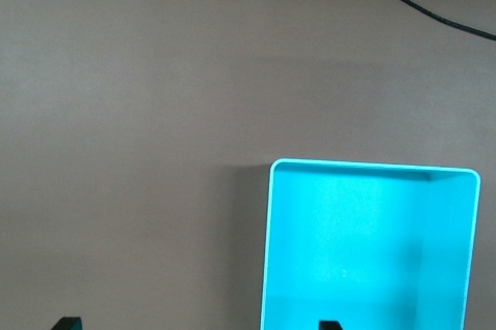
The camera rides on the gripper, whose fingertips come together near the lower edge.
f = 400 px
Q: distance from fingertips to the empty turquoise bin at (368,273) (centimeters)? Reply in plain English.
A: The empty turquoise bin at (368,273) sits 44.5 centimeters from the gripper's fingertips.
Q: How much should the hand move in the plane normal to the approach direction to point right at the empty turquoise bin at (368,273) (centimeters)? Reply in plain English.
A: To line the gripper up with the empty turquoise bin at (368,273) in its own frame, it should move 20.5 centimeters to the right and 11.3 centimeters down.
